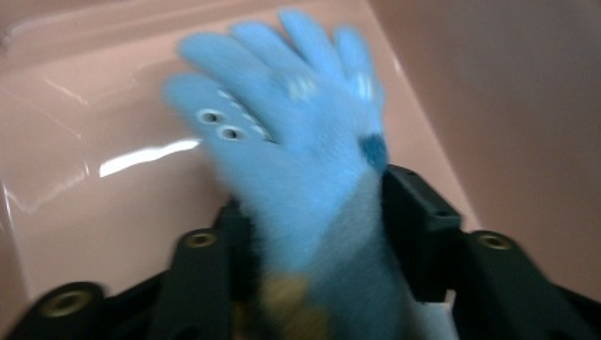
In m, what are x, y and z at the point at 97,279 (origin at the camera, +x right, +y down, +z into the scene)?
(-0.079, 0.042, 0.118)

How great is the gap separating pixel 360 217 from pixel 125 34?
0.133 meters

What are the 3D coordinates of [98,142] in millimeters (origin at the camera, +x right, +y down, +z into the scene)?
(-85, -12, 128)

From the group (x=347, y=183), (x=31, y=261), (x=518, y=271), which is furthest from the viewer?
(x=31, y=261)

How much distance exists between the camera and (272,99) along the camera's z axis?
0.106 m

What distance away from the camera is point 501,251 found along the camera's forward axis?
66 millimetres

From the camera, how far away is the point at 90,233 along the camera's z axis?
0.121m

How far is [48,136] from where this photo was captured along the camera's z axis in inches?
4.97

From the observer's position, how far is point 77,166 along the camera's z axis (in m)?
0.125

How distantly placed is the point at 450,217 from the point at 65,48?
0.165 metres

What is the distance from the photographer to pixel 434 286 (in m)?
0.077

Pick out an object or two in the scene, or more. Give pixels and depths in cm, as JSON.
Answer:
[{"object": "tray floor", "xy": [107, 213], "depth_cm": 12.3}, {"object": "blue glove", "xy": [284, 135], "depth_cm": 10.0}]

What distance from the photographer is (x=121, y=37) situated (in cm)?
13.9

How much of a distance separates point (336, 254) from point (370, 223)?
15 millimetres

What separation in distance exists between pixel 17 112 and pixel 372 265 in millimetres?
151

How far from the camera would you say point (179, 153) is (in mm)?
133

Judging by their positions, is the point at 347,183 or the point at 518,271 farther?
the point at 347,183

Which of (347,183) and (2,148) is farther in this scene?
(2,148)
